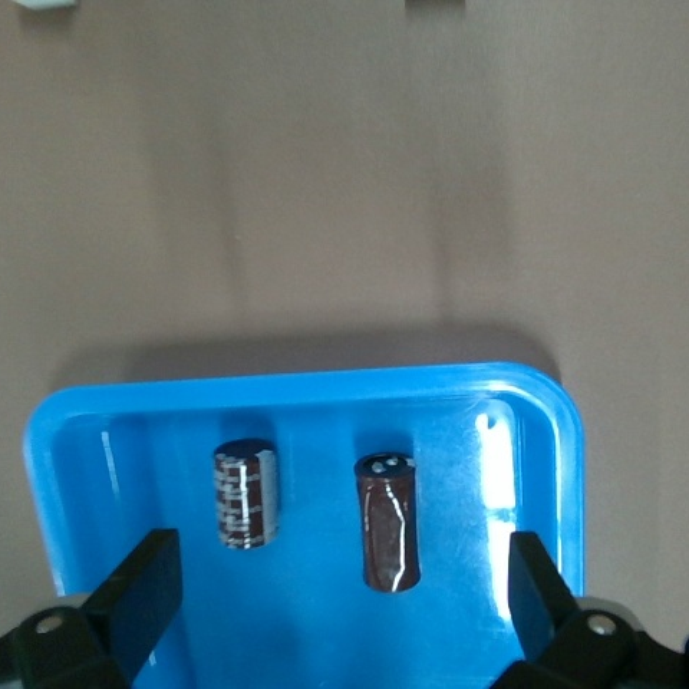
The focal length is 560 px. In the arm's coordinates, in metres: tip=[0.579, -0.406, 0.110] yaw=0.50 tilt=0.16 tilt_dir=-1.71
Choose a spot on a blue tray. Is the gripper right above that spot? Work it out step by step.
Blue tray: pixel (283, 613)
Going straight down, the gripper lands at: (380, 425)
Offset right in the image ≈ -0.056 m
Offset up in the image ≈ -0.112 m
Image right, in the arm's axes = (cos(yaw), sin(yaw)) = (cos(0.50), sin(0.50)) = (0.878, 0.479)
Image up, in the arm's axes = (-sin(yaw), cos(yaw)) = (-0.479, 0.878)
Move = offset right * image right + offset up * image up = -0.056 * (0.878, 0.479) + (-0.112) * (-0.479, 0.878) = (0.004, -0.125) m
Goal = tip + move = (0.579, -0.406) + (0.004, -0.125) = (0.583, -0.531) m
Length of the move = sqrt(0.004^2 + (-0.125)^2) = 0.125 m
Lined up (within 0.02 m)? 0.125 >= 0.02, so no
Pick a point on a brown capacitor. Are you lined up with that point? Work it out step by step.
Brown capacitor: pixel (385, 477)
Going straight down, the gripper lands at: (380, 425)
Offset right in the image ≈ 0.005 m
Offset up in the image ≈ -0.014 m
Image right, in the arm's axes = (cos(yaw), sin(yaw)) = (cos(0.50), sin(0.50)) = (0.878, 0.479)
Image up, in the arm's axes = (-sin(yaw), cos(yaw)) = (-0.479, 0.878)
Move = offset right * image right + offset up * image up = 0.005 * (0.878, 0.479) + (-0.014) * (-0.479, 0.878) = (0.011, -0.010) m
Goal = tip + move = (0.579, -0.406) + (0.011, -0.010) = (0.590, -0.416) m
Length of the move = sqrt(0.011^2 + (-0.010)^2) = 0.015 m
Lined up (within 0.02 m)? 0.015 < 0.02, so yes
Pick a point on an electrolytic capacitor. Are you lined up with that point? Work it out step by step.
Electrolytic capacitor: pixel (246, 462)
Going straight down, the gripper lands at: (380, 425)
Offset right in the image ≈ -0.060 m
Offset up in the image ≈ -0.009 m
Image right, in the arm's axes = (cos(yaw), sin(yaw)) = (cos(0.50), sin(0.50)) = (0.878, 0.479)
Image up, in the arm's axes = (-sin(yaw), cos(yaw)) = (-0.479, 0.878)
Move = offset right * image right + offset up * image up = -0.060 * (0.878, 0.479) + (-0.009) * (-0.479, 0.878) = (-0.048, -0.037) m
Goal = tip + move = (0.579, -0.406) + (-0.048, -0.037) = (0.531, -0.443) m
Length of the move = sqrt((-0.048)^2 + (-0.037)^2) = 0.061 m
Lined up (within 0.02 m)? 0.061 >= 0.02, so no
